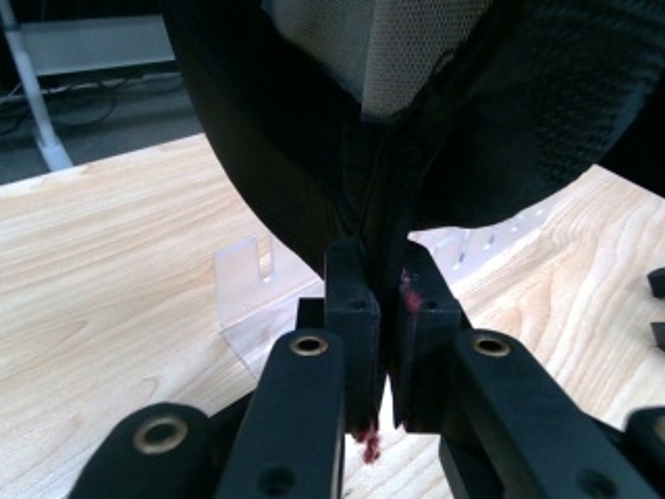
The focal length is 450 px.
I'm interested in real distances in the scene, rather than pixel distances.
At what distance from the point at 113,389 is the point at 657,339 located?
360 millimetres

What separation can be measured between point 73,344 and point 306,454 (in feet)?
0.881

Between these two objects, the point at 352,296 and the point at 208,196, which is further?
the point at 208,196

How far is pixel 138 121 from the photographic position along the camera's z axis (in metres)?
1.677

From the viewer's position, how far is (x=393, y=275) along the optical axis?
89 millimetres

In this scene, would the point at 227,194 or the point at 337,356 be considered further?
the point at 227,194

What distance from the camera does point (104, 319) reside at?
0.934ft

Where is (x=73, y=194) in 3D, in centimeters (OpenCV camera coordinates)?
(-21.3, -4.5, 36.8)

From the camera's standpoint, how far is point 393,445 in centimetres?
24.8

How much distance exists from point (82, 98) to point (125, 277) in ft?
5.791

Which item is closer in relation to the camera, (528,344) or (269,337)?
(269,337)

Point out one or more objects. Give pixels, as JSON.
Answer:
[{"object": "clear plastic stand", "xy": [246, 285]}]

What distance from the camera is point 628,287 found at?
1.200 ft

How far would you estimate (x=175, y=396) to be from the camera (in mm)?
253

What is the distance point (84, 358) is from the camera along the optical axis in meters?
0.262

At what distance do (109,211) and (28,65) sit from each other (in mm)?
1270

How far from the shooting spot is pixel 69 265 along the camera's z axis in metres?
0.313

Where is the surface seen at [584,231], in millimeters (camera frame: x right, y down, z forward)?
(232, -16, 416)
